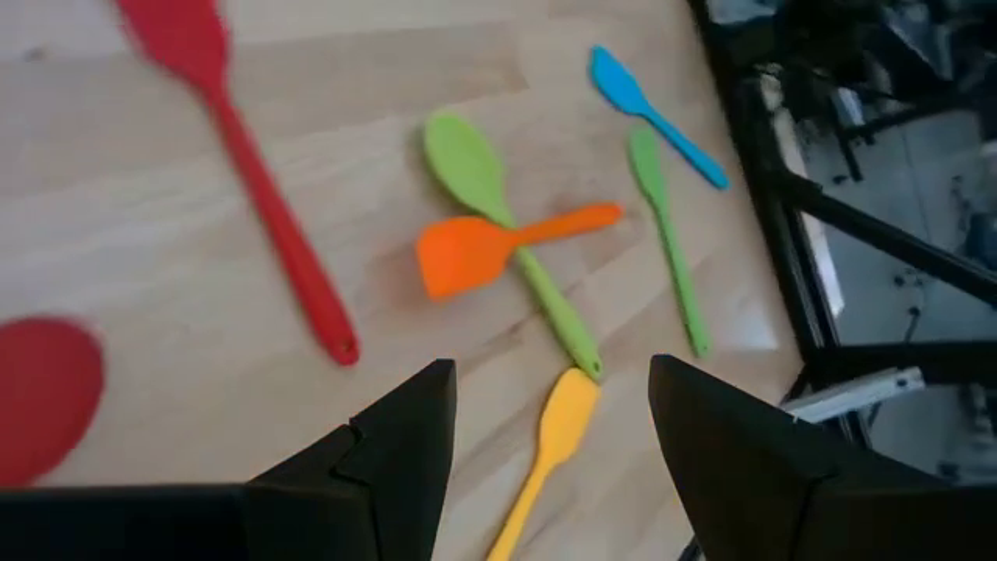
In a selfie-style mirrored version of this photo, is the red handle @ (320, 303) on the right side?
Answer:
yes
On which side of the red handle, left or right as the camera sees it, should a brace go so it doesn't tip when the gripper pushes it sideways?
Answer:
left
